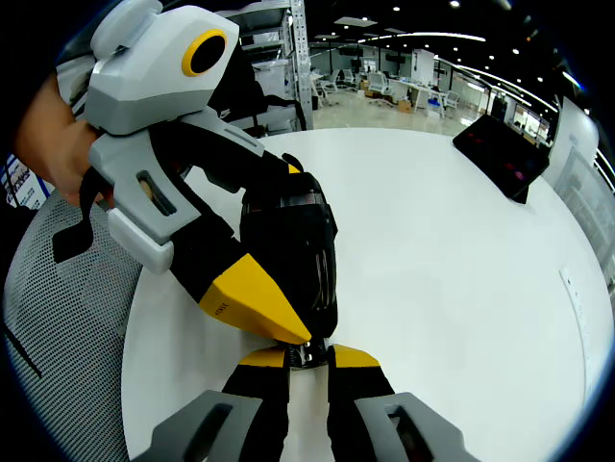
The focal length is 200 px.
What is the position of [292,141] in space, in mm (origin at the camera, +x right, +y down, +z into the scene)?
(-34, -208, 369)

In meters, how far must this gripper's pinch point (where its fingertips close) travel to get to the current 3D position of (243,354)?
0.06

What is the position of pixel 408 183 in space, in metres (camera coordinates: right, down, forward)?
(0.135, -0.084, 0.244)

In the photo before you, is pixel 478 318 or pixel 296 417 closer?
pixel 296 417

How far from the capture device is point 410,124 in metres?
2.43

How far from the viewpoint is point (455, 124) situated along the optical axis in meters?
2.70

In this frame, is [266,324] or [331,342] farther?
[331,342]

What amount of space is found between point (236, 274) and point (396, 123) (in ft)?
10.60

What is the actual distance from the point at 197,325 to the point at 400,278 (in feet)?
0.59

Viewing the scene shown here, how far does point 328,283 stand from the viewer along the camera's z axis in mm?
103

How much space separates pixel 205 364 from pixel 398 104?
4.51m

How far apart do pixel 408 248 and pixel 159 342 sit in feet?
0.84

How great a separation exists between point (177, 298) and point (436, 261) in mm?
255

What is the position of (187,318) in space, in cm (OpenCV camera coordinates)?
(-11.1, 6.6, 15.3)

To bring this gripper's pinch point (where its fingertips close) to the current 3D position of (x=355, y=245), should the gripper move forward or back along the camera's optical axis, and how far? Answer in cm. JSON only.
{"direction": "forward", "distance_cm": 6.2}

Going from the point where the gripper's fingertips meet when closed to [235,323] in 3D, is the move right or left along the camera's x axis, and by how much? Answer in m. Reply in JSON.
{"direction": "left", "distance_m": 0.038}

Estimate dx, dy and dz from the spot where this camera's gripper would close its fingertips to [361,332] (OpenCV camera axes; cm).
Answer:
(3.5, 0.3, 1.2)

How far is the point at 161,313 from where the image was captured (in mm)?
155

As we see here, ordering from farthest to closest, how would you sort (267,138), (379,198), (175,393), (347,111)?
1. (347,111)
2. (267,138)
3. (379,198)
4. (175,393)

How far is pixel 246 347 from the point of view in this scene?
137 mm

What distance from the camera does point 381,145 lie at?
330 mm

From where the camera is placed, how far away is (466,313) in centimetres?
13.1

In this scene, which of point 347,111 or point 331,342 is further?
point 347,111

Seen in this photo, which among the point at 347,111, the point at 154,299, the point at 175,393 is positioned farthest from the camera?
the point at 347,111

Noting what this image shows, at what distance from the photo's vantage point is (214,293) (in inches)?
2.88

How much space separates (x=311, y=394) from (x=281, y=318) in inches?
2.95

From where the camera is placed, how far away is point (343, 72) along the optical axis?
12.180 ft
